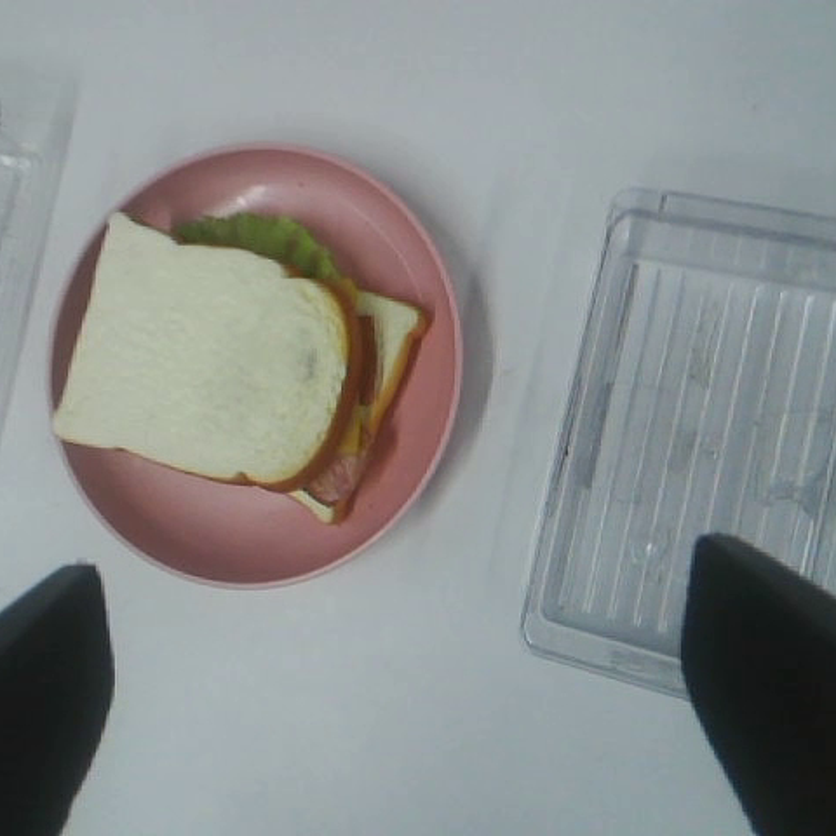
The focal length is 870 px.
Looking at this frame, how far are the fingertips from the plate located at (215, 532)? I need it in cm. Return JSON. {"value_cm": 31.9}
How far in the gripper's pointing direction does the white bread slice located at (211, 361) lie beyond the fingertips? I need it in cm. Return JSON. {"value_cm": 26.4}
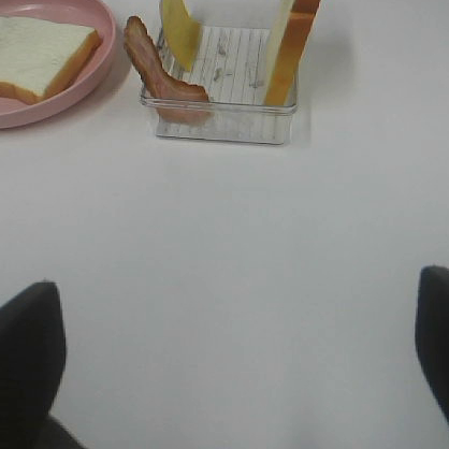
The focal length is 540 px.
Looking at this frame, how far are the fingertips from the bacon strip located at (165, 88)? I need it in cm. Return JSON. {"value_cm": 35.9}
